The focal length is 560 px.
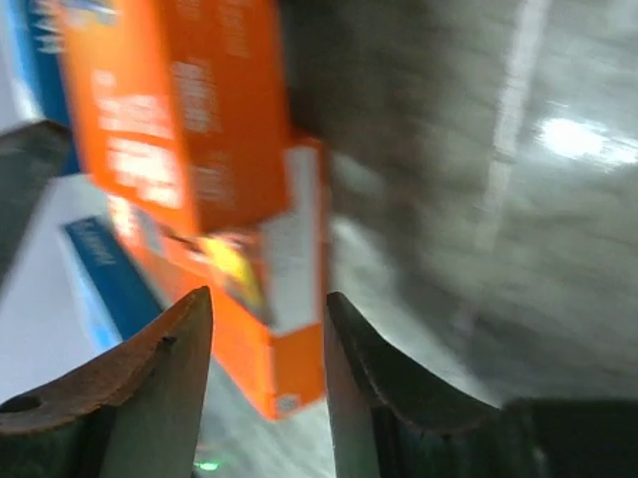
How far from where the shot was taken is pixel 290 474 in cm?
26.5

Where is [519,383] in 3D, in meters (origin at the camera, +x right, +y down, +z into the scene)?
(0.044, 0.032, 0.125)

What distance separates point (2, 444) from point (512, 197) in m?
0.097

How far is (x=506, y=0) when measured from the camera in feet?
0.331

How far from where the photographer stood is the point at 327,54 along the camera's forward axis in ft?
0.489

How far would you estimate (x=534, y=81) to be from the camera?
0.332 feet

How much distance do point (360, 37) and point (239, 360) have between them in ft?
0.391

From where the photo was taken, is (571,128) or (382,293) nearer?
(571,128)

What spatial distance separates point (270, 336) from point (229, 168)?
3.13 inches

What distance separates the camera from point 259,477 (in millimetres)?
311

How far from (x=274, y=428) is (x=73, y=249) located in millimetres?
259

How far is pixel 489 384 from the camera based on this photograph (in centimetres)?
13.3

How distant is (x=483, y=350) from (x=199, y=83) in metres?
0.087

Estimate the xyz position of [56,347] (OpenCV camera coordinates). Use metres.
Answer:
(-0.335, 0.138, 0.692)

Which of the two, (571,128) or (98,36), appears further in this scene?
(98,36)

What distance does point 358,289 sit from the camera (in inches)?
6.64

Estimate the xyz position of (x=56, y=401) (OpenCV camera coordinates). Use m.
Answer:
(-0.034, 0.021, 0.071)

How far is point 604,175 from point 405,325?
7.2 cm

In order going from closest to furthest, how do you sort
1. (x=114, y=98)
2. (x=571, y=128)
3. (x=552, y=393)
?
(x=571, y=128)
(x=552, y=393)
(x=114, y=98)

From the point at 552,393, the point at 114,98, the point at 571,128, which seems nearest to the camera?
the point at 571,128

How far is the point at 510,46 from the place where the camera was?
4.05 inches

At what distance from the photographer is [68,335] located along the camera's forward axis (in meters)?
0.695

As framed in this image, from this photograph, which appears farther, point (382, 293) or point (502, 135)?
point (382, 293)
